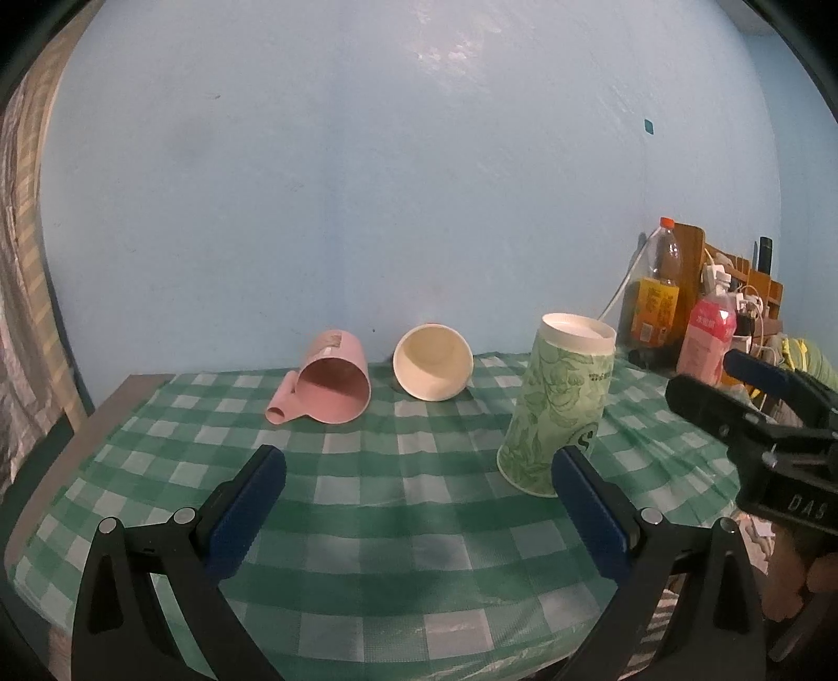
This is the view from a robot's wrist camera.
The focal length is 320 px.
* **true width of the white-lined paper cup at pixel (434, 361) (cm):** 9
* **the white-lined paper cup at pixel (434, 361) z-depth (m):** 0.39
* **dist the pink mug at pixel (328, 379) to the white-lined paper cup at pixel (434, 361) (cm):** 13
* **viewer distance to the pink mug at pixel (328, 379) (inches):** 15
